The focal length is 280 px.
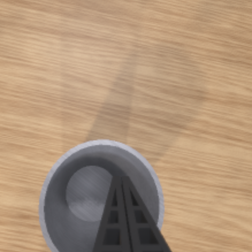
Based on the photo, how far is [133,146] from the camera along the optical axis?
284 millimetres

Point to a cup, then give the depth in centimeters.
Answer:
(90, 197), 26.6 centimeters

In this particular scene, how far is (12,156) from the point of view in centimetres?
26.1

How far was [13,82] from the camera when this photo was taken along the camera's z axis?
0.885 ft

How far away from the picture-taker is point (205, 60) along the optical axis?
313 millimetres

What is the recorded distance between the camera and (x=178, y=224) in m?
0.28

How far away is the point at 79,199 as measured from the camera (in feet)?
0.87

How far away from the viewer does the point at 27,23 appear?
0.28 meters

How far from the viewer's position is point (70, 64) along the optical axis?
28.3cm
